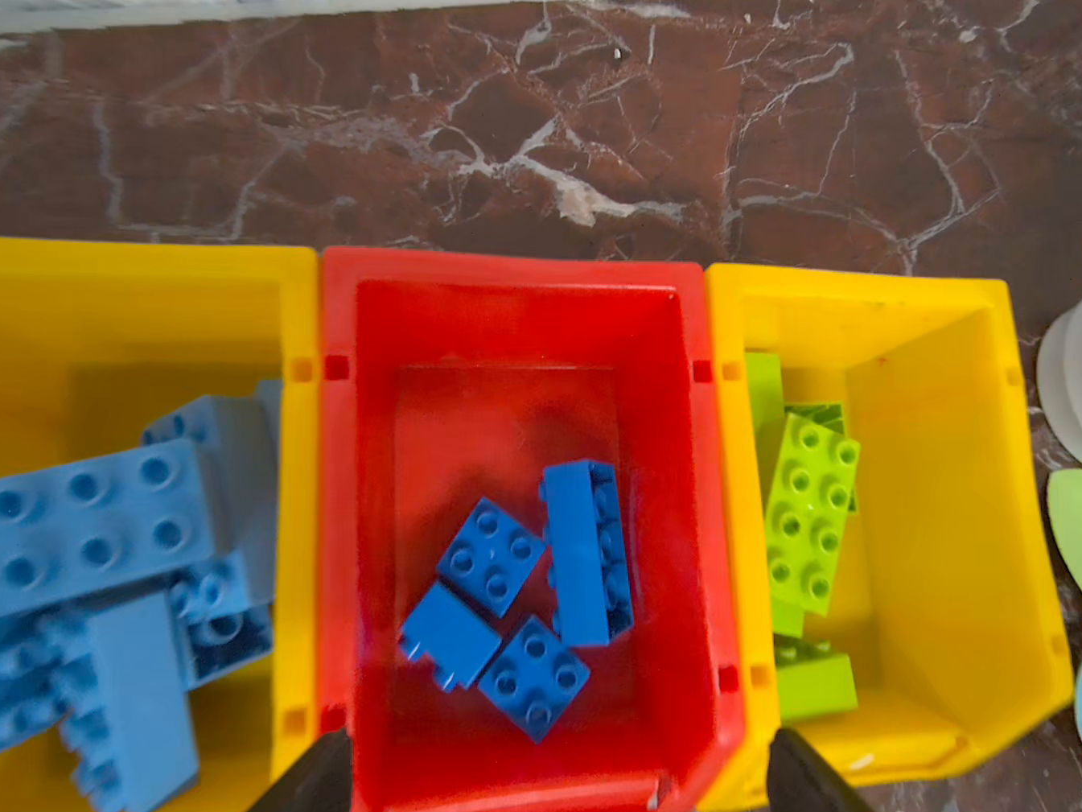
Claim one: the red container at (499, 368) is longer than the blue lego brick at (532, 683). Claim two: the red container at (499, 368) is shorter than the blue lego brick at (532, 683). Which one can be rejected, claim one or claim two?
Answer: Claim two
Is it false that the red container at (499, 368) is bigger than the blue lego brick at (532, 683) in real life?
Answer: No
